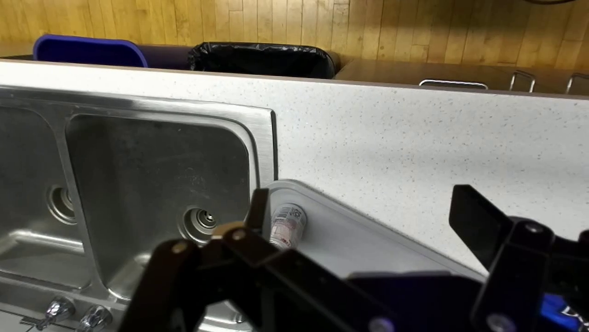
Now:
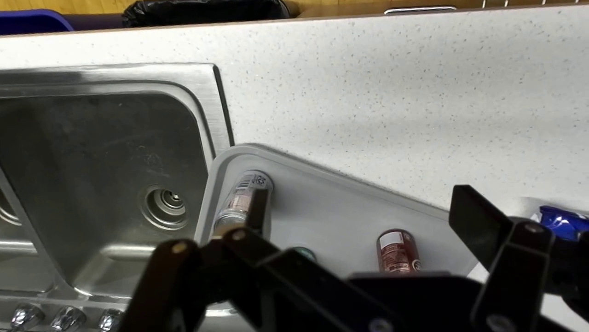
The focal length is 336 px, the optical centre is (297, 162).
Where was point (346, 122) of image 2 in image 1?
[379, 172]
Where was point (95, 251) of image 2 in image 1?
[130, 257]
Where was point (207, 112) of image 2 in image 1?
[259, 149]
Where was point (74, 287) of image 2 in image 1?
[108, 289]
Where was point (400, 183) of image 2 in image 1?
[421, 233]
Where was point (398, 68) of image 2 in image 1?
[430, 133]
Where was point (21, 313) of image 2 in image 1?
[56, 306]
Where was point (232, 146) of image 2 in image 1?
[275, 180]
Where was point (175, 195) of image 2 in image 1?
[209, 216]
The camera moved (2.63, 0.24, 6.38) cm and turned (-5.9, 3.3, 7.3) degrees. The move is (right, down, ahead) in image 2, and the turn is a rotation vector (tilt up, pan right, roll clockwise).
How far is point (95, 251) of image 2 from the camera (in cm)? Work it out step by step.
Match in image 1: (130, 257)
Lens distortion: small
Corrected for the turn = (130, 257) rotated by (5.9, -3.3, -7.3) degrees = (122, 244)
Parallax in x = 122 - 95 = 27 px
Pixels from centre = 122 - 297 = -175 px
Depth = (focal length × move right - pixels from centre × move ahead) / parallax = (336 × 2.63 - (-175) × 6.38) / 27 = (883.68 - (-1116.5)) / 27 = 2000.18 / 27 = 74.1 cm
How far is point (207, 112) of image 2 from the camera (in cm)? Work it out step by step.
Match in image 1: (259, 149)
Lens distortion: small
Corrected for the turn = (259, 149) rotated by (5.9, -3.3, -7.3) degrees = (235, 120)
Parallax in x = 235 - 207 = 28 px
Pixels from centre = 235 - 297 = -62 px
Depth = (focal length × move right - pixels from centre × move ahead) / parallax = (336 × 2.63 - (-62) × 6.38) / 28 = (883.68 - (-395.56)) / 28 = 1279.24 / 28 = 45.7 cm
